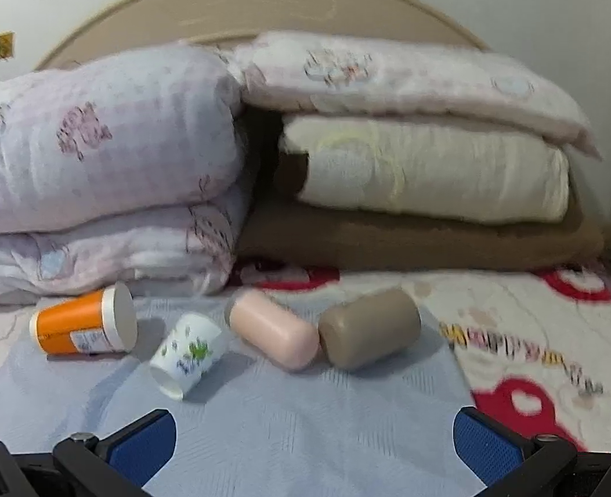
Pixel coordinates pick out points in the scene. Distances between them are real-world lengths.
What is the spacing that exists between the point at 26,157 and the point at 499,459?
63.4 centimetres

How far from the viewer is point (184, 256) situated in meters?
0.58

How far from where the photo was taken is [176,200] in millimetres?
595

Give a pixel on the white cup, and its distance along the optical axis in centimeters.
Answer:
(186, 356), 43.2 centimeters

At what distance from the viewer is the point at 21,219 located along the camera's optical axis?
55.0cm

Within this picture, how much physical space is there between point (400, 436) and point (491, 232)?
42.1 centimetres

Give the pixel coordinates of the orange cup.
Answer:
[82, 328]

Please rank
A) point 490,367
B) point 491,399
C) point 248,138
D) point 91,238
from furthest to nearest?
point 248,138 → point 91,238 → point 490,367 → point 491,399

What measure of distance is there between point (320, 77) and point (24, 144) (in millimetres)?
437

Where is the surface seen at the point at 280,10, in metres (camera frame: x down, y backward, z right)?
(-0.562, -0.906, -0.061)

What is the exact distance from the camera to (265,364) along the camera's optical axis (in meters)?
0.49

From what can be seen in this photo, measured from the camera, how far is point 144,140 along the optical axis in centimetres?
51.3

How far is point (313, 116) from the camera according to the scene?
0.64 metres

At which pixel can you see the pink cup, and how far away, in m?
(273, 337), 0.474 m

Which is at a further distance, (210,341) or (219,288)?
(219,288)

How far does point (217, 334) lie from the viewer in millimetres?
461

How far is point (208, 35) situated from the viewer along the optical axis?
0.93 m

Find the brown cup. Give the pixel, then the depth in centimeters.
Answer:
[368, 327], 46.2 centimeters

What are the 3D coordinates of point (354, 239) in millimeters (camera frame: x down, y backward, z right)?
(-15, -682, 78)

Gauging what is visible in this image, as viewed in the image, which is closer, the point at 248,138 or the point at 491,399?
the point at 491,399

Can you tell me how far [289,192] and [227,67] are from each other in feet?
0.70
